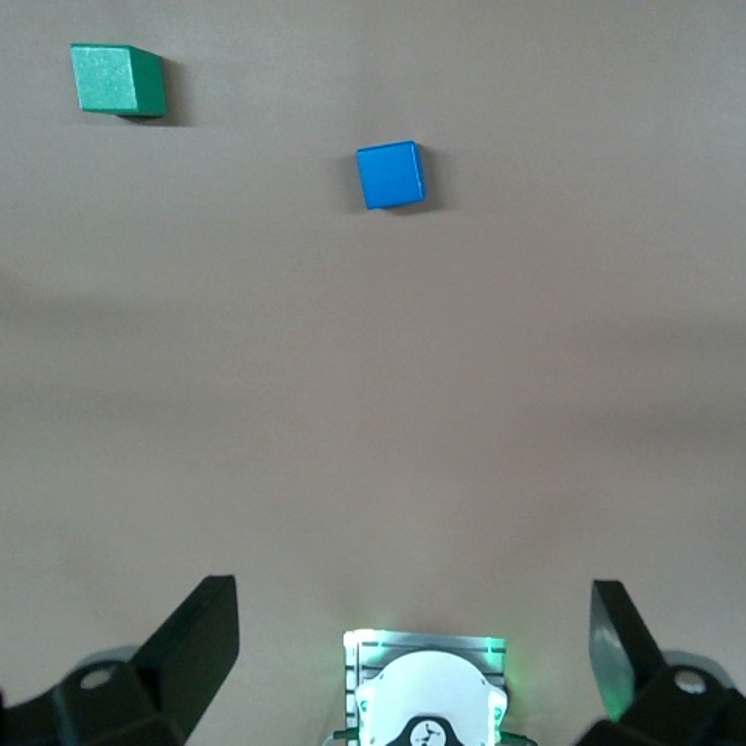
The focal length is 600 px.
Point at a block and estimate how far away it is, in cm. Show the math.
Location: (120, 78)
Edge pixels: (116, 113), (121, 45)
Size in the image = sqrt((121 - 116)^2 + (113 - 45)^2) = 68 px
Real size ≈ 5.2 cm
Depth = focal length * real size / size in the image = 600 * 5.2 / 68 = 45.9 cm
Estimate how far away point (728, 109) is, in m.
0.530
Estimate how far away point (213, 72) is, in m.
0.527
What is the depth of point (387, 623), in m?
0.721
